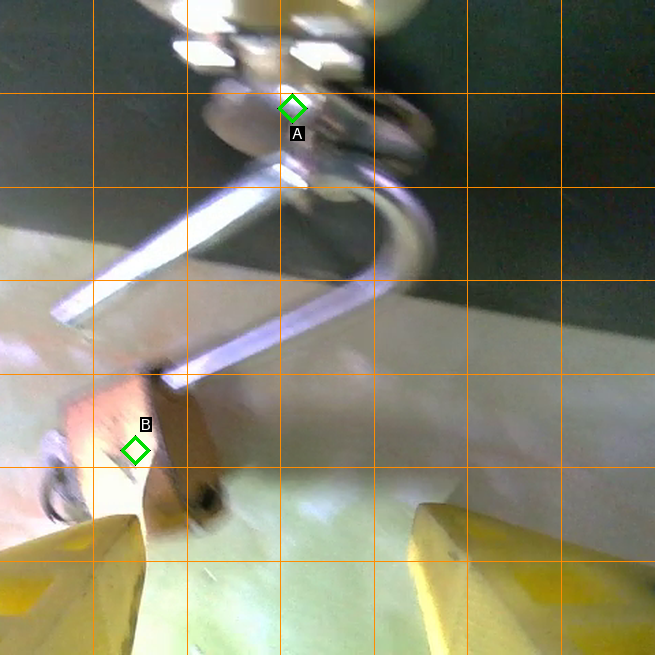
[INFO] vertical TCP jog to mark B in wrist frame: up 0.6 inches
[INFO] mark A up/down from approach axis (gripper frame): up 2.7 inches
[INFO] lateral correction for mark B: left 1.0 inches
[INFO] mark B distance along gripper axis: 0.2 inches
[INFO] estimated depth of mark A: 2.3 inches
